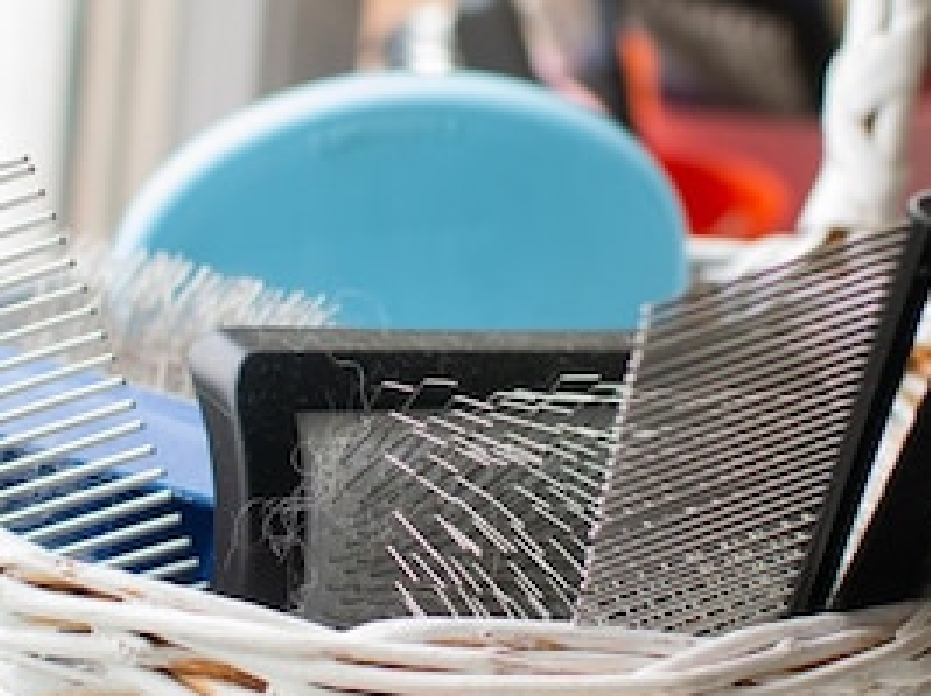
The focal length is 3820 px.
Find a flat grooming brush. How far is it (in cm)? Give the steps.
Position in the image: (330, 414)
Edge pixels: (215, 480), (628, 334)
Apparent span = √((628 - 215)² + (480 - 334)²) = 438 px
Actual span ≈ 8.0 cm
Depth = focal length × actual span / apparent span = 3820 × 8.0 / 438 = 69.8 cm
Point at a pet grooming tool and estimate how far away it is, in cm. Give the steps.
Position in the image: (425, 204)
Edge pixels: (152, 183), (684, 225)
Apparent span = √((684 - 152)² + (225 - 183)²) = 534 px
Actual span ≈ 11.5 cm
Depth = focal length × actual span / apparent span = 3820 × 11.5 / 534 = 82.3 cm
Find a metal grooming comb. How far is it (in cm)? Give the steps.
Position in the image: (750, 431)
Edge pixels: (628, 624), (918, 211)
Apparent span = √((918 - 628)² + (624 - 211)²) = 505 px
Actual span ≈ 9.2 cm
Depth = focal length × actual span / apparent span = 3820 × 9.2 / 505 = 69.6 cm
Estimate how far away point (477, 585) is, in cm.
71.7
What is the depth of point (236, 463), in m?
0.70
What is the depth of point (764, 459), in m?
0.70
